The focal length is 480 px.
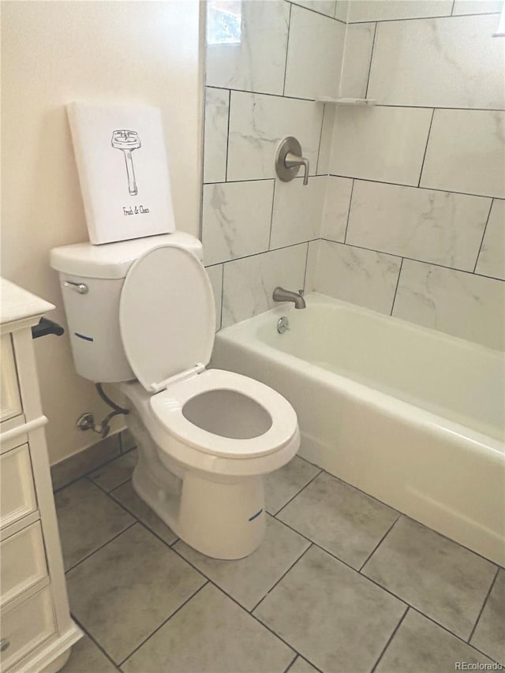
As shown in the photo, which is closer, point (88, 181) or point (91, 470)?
point (88, 181)

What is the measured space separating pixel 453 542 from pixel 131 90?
175 centimetres

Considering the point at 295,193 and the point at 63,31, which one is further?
the point at 295,193

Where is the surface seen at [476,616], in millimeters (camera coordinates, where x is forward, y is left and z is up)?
(1364, -633, -790)

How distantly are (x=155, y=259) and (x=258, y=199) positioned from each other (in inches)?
28.0

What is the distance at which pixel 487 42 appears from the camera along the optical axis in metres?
1.71

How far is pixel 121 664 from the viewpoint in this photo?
118 cm

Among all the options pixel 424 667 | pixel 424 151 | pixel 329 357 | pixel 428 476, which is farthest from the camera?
pixel 329 357

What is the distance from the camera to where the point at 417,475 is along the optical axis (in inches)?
63.6

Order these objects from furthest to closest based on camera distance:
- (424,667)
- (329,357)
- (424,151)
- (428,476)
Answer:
(329,357)
(424,151)
(428,476)
(424,667)

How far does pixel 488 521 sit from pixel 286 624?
707 mm

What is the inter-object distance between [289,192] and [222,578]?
59.5 inches

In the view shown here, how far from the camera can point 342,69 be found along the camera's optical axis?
6.91 feet

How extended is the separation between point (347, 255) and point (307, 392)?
83cm

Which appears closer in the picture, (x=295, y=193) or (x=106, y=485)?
(x=106, y=485)

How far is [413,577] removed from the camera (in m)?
1.47

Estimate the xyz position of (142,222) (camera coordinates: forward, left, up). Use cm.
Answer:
(149, 34, 35)

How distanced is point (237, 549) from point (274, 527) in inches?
6.9

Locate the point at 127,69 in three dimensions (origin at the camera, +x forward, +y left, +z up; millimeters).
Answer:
(1406, 364, 775)

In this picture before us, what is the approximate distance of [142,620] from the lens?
1292 mm

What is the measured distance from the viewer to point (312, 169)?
85.3 inches

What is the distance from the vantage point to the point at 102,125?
1.35 metres

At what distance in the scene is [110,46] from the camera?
134 cm
